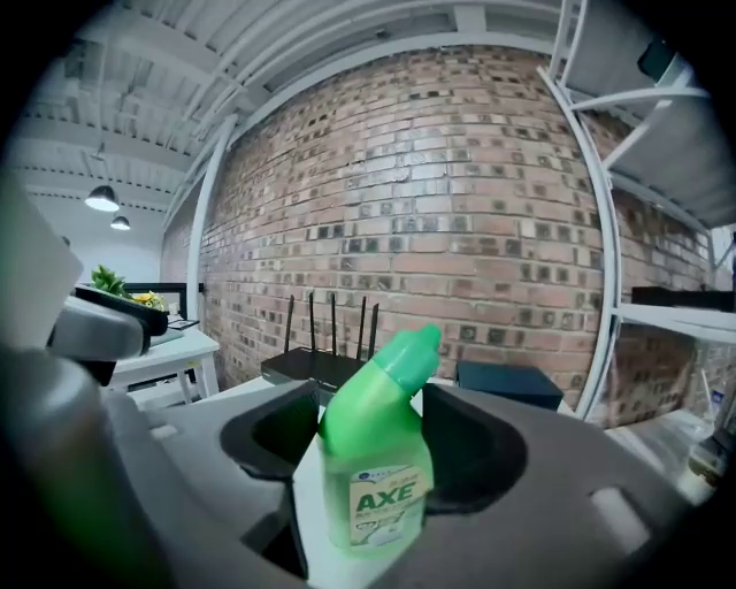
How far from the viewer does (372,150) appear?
532 millimetres

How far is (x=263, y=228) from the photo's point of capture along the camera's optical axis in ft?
2.524

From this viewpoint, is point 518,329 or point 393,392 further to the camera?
point 518,329

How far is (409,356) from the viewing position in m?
0.079

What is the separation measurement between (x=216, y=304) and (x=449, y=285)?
57.11 inches

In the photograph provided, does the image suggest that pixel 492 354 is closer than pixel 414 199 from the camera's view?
Yes

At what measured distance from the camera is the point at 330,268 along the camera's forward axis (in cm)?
60.5

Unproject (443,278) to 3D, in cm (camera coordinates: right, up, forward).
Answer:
(20.4, 4.8, 45.9)

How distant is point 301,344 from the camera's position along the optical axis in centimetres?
67.1

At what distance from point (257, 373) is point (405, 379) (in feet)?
3.515

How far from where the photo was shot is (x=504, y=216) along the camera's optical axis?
0.384 meters

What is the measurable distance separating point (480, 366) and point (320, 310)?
0.543 metres

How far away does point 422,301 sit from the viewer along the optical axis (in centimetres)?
48.3

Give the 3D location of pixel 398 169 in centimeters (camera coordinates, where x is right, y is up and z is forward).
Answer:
(9.5, 42.0, 49.8)

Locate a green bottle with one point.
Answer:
(374, 454)

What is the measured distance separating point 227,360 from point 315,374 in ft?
3.682

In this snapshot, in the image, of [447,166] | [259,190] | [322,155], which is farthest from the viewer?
[259,190]

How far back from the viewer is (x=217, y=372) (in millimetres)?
1103
